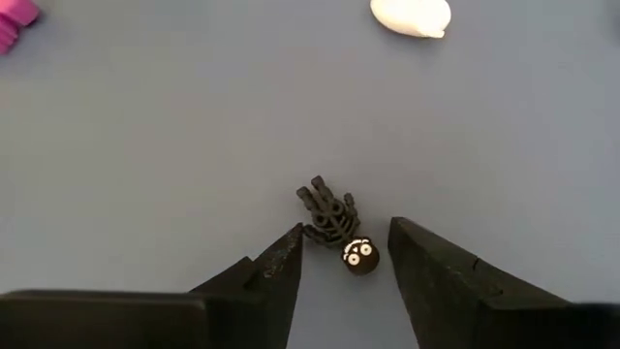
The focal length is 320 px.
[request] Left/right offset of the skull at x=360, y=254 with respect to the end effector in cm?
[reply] right 0.4 centimetres
